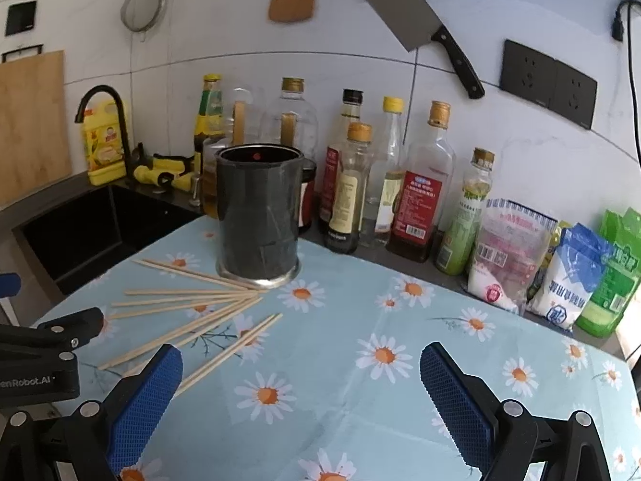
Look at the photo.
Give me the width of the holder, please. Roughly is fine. The breadth of the holder is about 10 centimetres.
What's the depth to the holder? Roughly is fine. Measured from the camera, the holder is 33 centimetres away.
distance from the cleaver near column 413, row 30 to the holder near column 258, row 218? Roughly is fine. The actual distance between the cleaver and the holder is close to 38 centimetres.
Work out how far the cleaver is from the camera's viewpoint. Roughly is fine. The distance between the lens and the cleaver is 33 centimetres.
